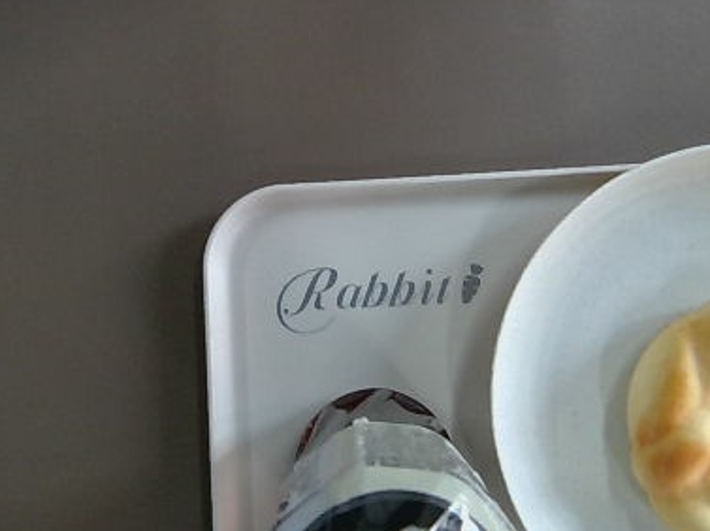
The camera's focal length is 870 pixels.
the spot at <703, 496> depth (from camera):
340 mm
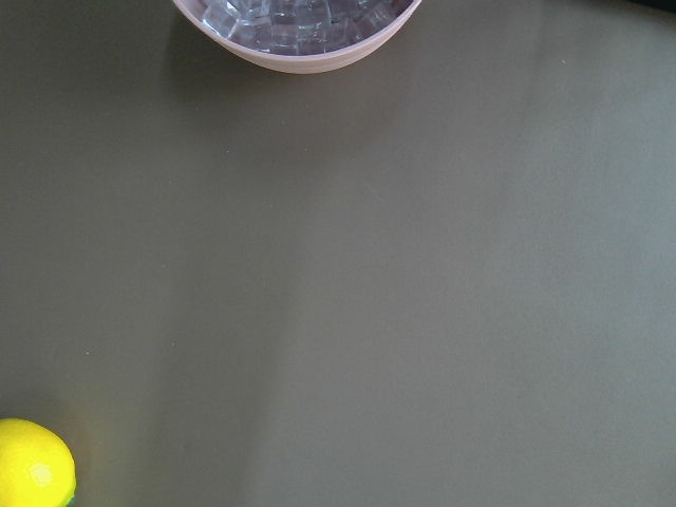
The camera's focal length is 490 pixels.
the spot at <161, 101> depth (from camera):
410 mm
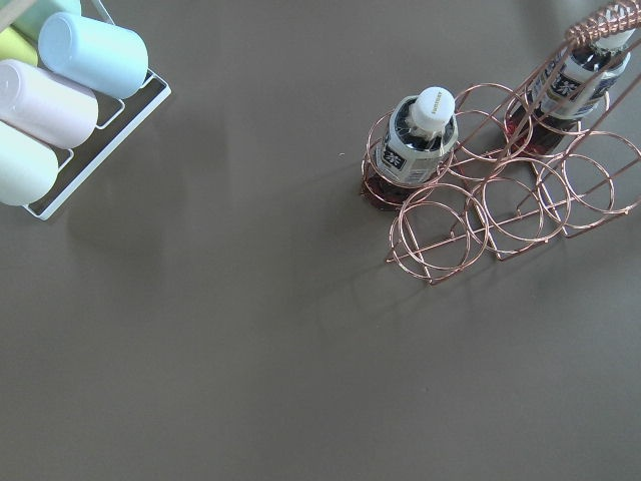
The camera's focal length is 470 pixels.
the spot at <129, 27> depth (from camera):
627 mm
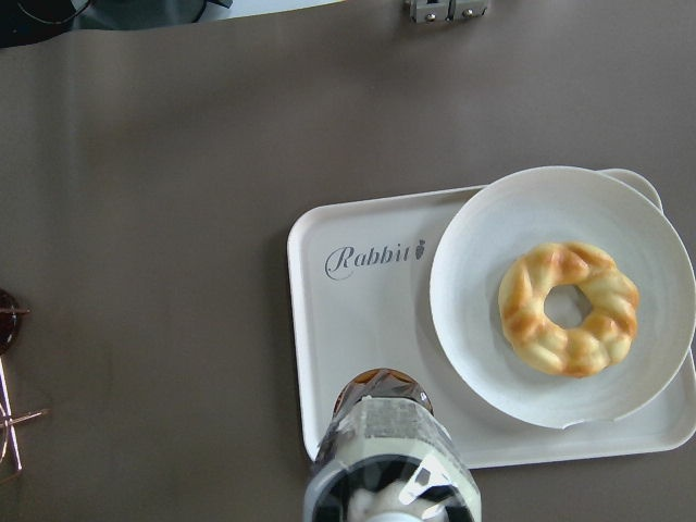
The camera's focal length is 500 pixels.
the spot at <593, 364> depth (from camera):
373 mm
